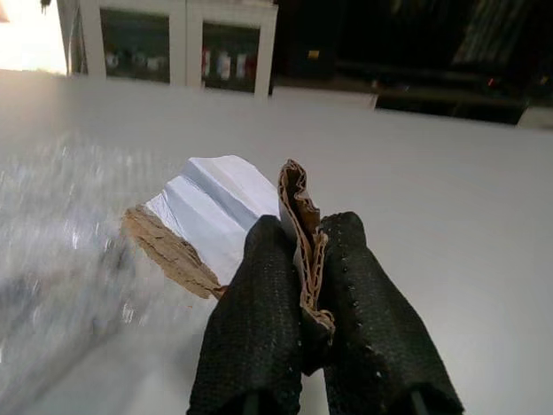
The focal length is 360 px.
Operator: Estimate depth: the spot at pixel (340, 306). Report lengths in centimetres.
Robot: 6.3 cm
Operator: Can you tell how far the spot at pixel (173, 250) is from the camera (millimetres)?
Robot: 113 mm
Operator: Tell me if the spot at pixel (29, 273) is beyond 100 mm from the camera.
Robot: Yep
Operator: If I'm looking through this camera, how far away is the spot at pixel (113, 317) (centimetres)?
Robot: 16.1 cm
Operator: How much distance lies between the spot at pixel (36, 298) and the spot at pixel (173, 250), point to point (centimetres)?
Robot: 8.5 cm
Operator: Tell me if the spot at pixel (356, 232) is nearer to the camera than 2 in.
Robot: Nope
